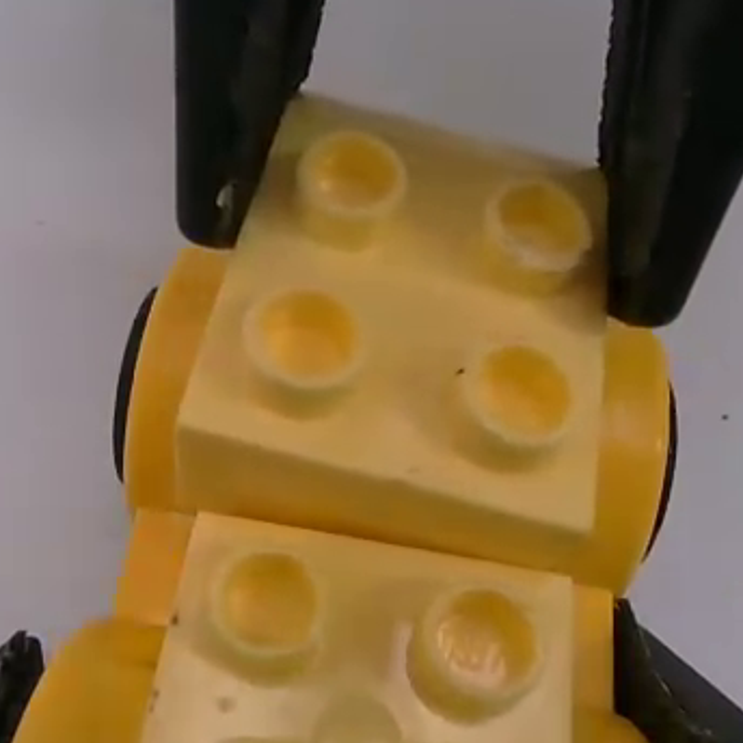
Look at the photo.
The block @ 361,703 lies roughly 1.4 in from the fingertips.
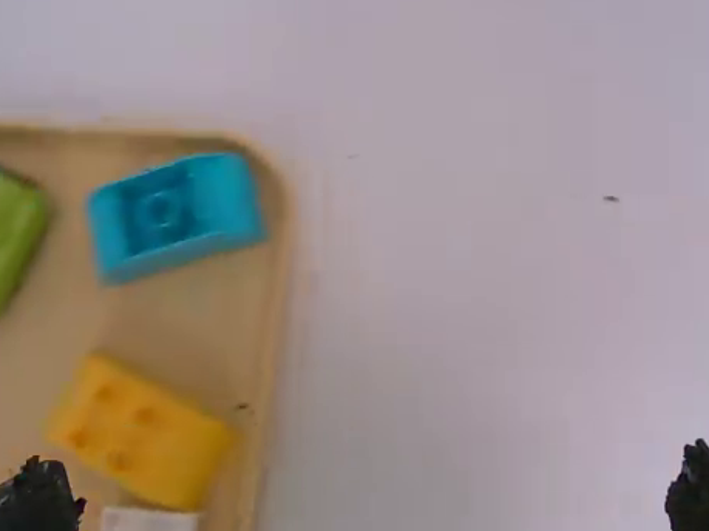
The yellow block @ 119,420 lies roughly 5.5 in from the fingertips.
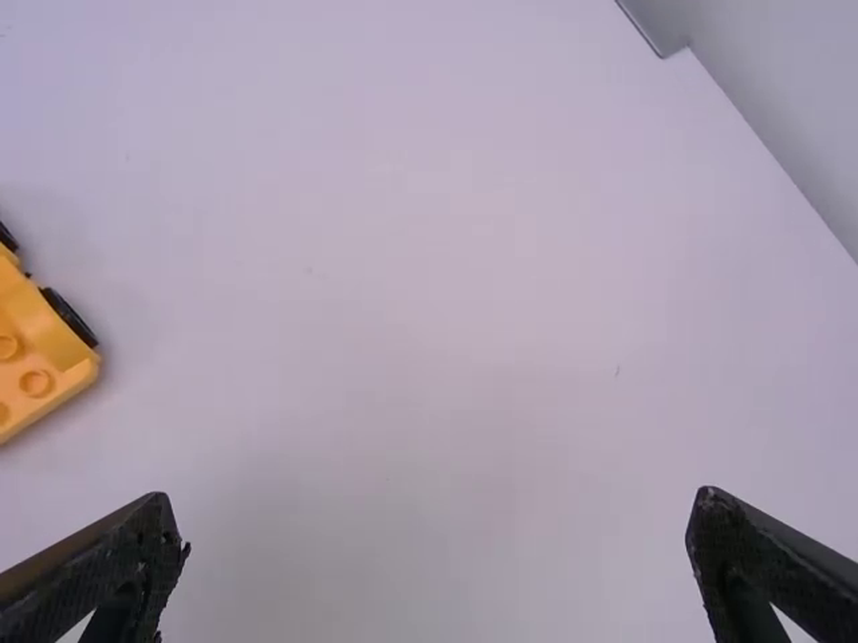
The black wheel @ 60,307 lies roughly 6.5 in from the fingertips.
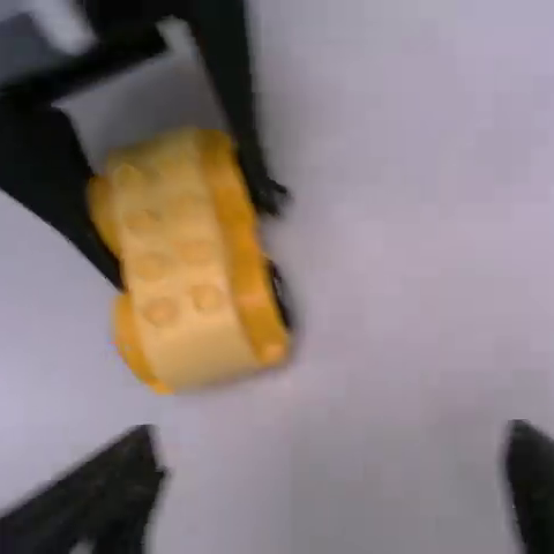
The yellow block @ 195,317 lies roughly 2.7 in from the fingertips.
